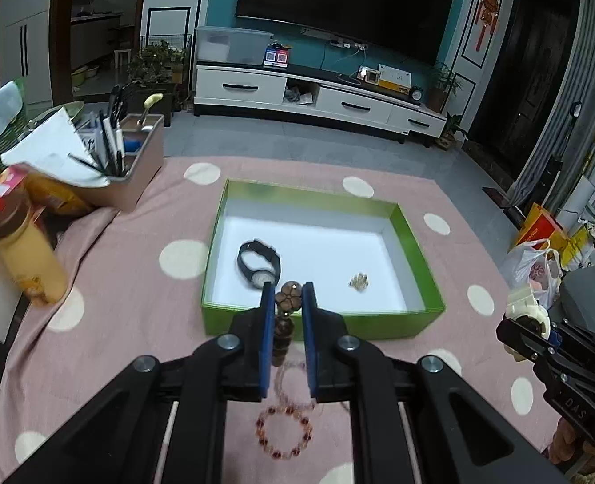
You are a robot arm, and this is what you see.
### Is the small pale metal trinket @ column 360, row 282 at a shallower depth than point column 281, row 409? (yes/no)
no

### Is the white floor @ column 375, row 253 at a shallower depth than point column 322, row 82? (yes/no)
yes

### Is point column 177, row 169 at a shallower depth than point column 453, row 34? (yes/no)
yes

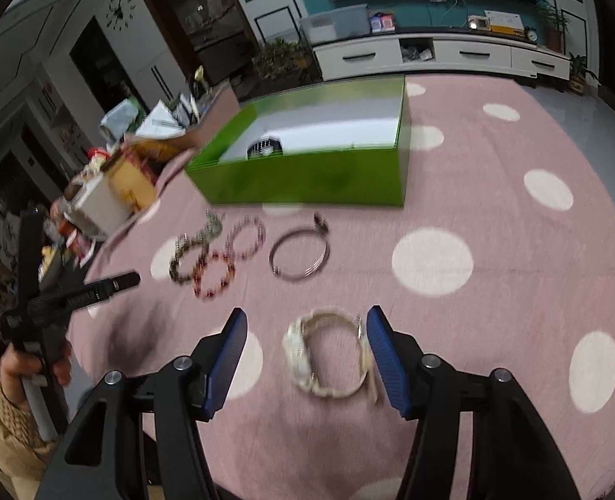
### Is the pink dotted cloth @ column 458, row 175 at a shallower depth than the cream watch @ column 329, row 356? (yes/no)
no

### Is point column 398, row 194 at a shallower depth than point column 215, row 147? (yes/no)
yes

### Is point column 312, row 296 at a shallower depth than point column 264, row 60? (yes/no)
yes

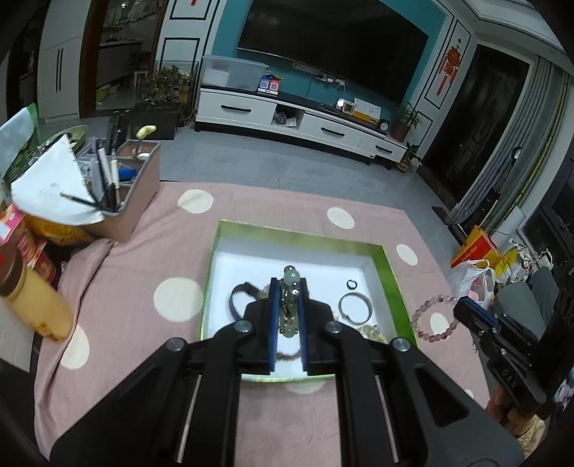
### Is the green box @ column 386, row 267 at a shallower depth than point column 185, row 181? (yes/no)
yes

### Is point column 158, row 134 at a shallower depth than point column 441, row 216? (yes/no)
yes

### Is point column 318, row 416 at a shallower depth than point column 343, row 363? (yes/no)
no

